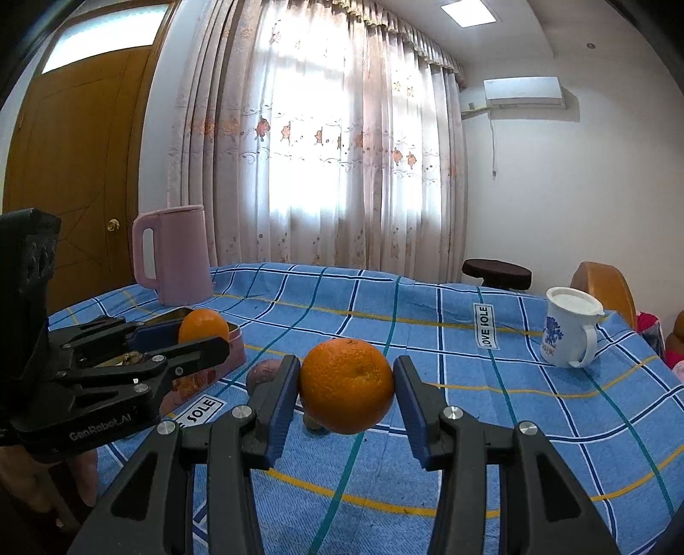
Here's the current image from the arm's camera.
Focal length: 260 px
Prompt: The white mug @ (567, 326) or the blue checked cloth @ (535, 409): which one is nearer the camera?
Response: The blue checked cloth

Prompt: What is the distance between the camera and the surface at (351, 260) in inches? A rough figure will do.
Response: 62 in

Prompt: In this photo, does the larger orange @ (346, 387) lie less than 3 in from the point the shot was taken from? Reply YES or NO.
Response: NO

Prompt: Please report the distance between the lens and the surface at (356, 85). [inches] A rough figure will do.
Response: 49 in

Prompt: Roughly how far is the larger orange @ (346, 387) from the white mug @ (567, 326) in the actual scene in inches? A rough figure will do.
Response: 13 in

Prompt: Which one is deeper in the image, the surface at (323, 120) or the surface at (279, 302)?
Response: The surface at (323, 120)

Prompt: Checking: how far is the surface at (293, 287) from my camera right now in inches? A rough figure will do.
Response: 21 in

